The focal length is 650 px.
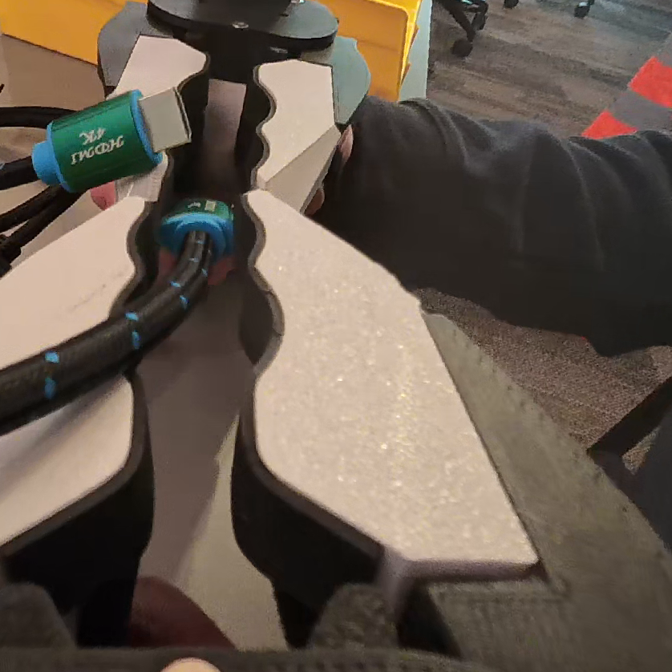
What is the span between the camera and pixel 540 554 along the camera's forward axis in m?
0.072

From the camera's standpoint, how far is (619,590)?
2.79 inches

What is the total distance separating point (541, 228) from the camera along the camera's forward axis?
35.7cm

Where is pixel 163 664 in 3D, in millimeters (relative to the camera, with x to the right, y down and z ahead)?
(-15, 25, 53)

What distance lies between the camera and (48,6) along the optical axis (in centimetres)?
38.2

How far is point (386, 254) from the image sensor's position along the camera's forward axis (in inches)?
14.11

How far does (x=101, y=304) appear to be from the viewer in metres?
0.090

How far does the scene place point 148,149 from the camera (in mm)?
146

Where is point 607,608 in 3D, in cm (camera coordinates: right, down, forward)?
(2.3, 2.3, 6.9)

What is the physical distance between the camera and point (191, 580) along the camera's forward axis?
0.222 metres

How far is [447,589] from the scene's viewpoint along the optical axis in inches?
2.67
